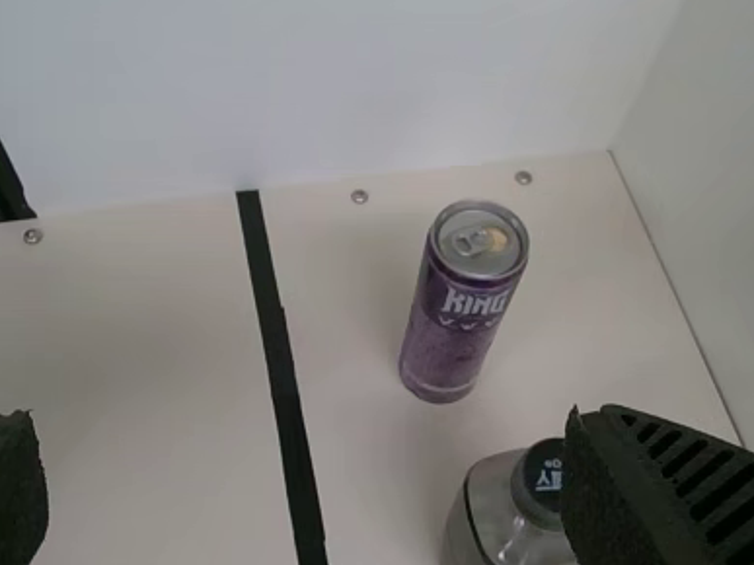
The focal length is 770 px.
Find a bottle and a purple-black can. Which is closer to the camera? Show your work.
Bottle: pixel (505, 544), depth ≈ 36.4 cm
Purple-black can: pixel (476, 256), depth ≈ 41.2 cm
Depths: 36.4 < 41.2
Closer to the camera: bottle
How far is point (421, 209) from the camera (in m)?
0.616
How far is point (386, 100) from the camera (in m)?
0.560
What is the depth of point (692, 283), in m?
0.568
